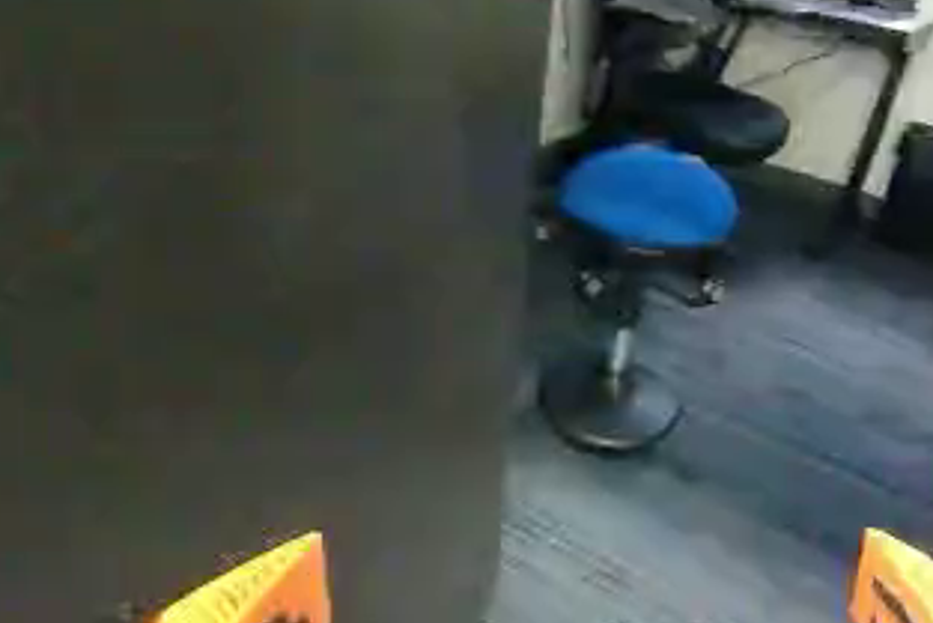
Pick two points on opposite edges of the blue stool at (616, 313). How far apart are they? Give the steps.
Physical size ≈ 61.4 cm
Endpoints: (578, 448), (664, 150)
Size in pixels = √((664 − 578)² + (448 − 150)²) = 310 px
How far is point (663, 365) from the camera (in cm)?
185.1
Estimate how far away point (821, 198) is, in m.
2.96
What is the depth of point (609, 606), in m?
1.23
